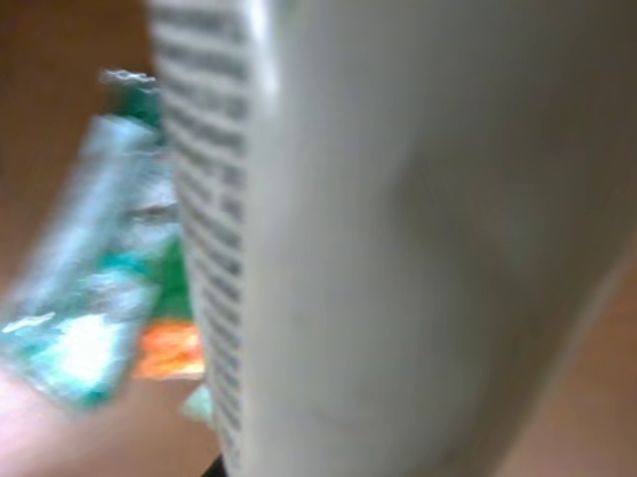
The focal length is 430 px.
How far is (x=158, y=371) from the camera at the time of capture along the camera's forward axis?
0.409 metres

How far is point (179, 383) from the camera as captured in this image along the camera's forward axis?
403mm

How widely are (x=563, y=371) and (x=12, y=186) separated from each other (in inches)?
22.58

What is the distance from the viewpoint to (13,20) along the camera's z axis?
51.4cm

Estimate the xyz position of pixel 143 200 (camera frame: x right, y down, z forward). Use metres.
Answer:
(-0.169, -0.037, 0.422)

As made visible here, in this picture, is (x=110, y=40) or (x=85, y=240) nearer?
(x=85, y=240)

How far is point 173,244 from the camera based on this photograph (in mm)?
411

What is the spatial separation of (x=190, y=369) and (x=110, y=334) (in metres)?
0.085

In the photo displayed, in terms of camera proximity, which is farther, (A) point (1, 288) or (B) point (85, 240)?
(A) point (1, 288)

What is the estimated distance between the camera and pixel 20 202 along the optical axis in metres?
0.473

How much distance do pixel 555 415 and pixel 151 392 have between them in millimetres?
351

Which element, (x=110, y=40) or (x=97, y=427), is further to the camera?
(x=110, y=40)

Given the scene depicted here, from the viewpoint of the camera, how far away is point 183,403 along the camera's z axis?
15.72 inches

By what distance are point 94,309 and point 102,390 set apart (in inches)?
3.08

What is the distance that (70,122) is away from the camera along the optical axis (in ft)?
1.557

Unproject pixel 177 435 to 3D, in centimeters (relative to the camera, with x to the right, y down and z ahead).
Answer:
(-12.9, 18.1, 39.7)

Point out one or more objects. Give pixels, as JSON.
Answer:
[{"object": "tube", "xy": [439, 199]}]

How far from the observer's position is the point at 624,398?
323 mm
